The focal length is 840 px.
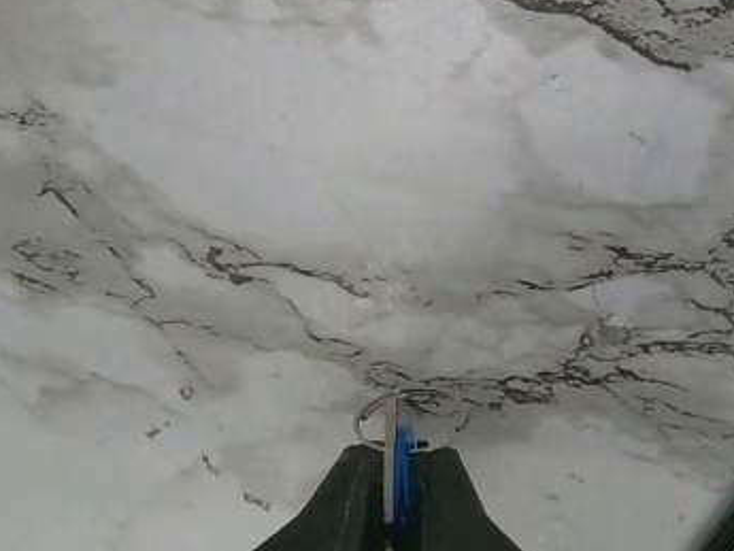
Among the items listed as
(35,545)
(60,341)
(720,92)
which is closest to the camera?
(720,92)

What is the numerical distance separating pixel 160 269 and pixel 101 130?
0.03 meters

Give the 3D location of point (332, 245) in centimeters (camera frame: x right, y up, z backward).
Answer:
(-0.6, 0.5, -15.3)

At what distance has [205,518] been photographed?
0.18 meters

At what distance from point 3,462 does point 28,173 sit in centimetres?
6.9

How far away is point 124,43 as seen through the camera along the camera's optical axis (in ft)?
0.49

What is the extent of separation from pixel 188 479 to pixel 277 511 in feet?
0.07

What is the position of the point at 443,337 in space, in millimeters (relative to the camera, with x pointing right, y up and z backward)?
(14, -12, -154)

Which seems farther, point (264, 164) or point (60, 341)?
point (60, 341)

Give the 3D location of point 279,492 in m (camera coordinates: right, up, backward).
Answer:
(-0.018, -0.046, -0.175)

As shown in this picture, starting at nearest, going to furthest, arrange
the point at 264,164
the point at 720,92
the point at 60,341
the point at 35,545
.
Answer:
the point at 720,92 < the point at 264,164 < the point at 60,341 < the point at 35,545

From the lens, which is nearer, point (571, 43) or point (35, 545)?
point (571, 43)

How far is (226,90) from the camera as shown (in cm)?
14.7

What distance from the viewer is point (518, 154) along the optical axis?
13.9cm

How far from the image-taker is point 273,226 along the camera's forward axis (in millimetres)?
154

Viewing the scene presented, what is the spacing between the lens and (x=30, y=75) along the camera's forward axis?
15.5 centimetres

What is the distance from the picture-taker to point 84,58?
0.15 metres

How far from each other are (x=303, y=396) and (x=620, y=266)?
66mm

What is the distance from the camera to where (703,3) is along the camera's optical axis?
0.12 metres

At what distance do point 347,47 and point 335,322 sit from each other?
49 millimetres

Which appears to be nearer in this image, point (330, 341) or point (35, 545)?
point (330, 341)

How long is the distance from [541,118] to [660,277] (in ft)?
0.11

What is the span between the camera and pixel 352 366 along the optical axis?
6.31 inches
